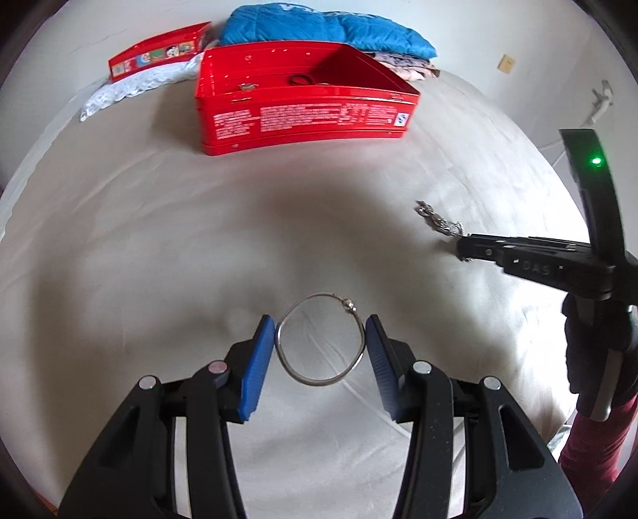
camera depth of point column 351, row 247: 19 centimetres
point column 269, row 72-the open red tin box located at column 302, row 107 closer to camera: the open red tin box located at column 302, row 107
the open red tin box located at column 302, row 107–point column 156, row 281 distance: 20 centimetres
point column 156, row 281 z distance from camera: 15 centimetres
